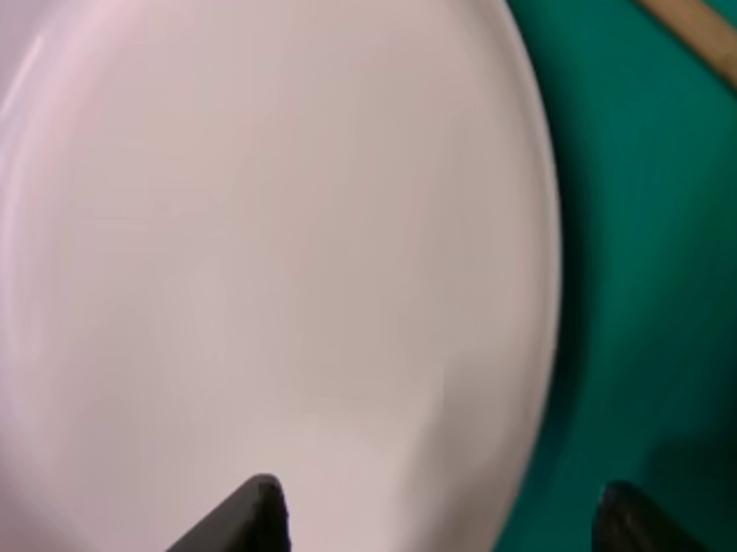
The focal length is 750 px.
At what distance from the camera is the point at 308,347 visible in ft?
0.51

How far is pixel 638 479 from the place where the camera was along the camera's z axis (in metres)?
0.12

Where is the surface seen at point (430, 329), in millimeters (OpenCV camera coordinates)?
(12, 10, 140)

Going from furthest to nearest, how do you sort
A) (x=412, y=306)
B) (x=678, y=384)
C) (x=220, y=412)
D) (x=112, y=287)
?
(x=112, y=287) → (x=220, y=412) → (x=412, y=306) → (x=678, y=384)

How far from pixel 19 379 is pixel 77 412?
0.91 inches

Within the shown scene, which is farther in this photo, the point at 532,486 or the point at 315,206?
the point at 315,206

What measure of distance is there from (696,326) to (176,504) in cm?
12.0

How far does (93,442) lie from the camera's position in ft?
0.63

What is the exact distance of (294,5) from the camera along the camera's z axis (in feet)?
0.52

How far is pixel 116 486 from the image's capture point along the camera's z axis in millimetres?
187

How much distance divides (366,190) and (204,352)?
55 millimetres

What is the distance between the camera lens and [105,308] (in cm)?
19.1

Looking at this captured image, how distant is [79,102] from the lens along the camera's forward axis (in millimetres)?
197

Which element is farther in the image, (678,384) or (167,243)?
(167,243)

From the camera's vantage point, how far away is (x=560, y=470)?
0.13 m

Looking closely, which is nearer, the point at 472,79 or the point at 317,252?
the point at 472,79

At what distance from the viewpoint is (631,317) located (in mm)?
123

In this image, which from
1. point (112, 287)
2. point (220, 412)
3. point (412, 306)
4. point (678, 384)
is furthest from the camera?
point (112, 287)

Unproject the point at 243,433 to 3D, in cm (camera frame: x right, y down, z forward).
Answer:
(-2.6, 3.4, 16.6)

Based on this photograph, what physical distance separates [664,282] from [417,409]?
0.05m

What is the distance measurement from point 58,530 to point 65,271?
0.210ft

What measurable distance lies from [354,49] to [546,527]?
0.320 ft

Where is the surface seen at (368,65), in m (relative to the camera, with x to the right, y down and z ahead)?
(0.000, -0.042, 0.148)
